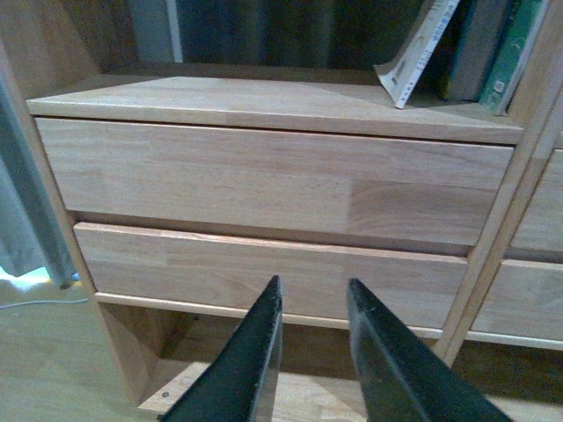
- required lateral move for the teal book at (508, 76): right
- Aim at the teal book at (508, 76) image vertical direction: up
- forward distance from the fingertips along the gripper's axis to the teal book at (508, 76): 0.322 m
